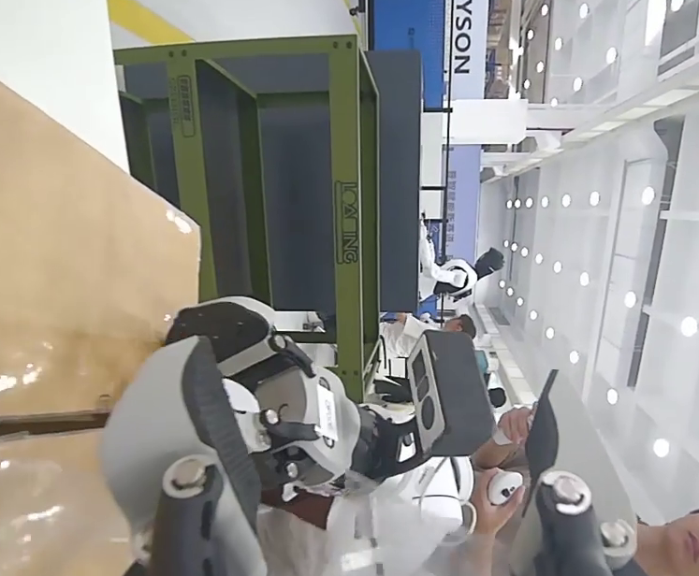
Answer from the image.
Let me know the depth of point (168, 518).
0.07m
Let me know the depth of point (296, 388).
0.27m
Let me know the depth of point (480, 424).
0.22m
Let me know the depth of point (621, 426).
5.74m
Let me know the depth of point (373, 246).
1.26m
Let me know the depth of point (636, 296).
5.81m
